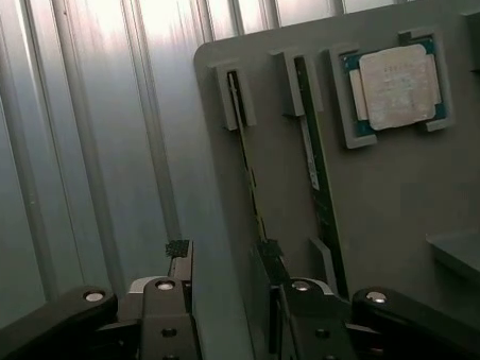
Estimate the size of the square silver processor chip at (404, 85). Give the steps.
Actual span: about 4.8 cm
Edge pixels: (354, 95), (437, 79)
Span in pixels = sqrt((437 - 354)^2 + (95 - 79)^2) = 85 px
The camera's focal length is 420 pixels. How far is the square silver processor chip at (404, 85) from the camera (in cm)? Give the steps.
Distance = focal length * actual span / span in pixels = 420 * 4.8 / 85 = 23.7 cm
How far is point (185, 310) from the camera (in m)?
0.091
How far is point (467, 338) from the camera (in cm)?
8.1
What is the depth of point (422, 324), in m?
0.086
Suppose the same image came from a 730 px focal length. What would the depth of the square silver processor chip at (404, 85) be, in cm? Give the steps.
Distance = focal length * actual span / span in pixels = 730 * 4.8 / 85 = 41.2 cm
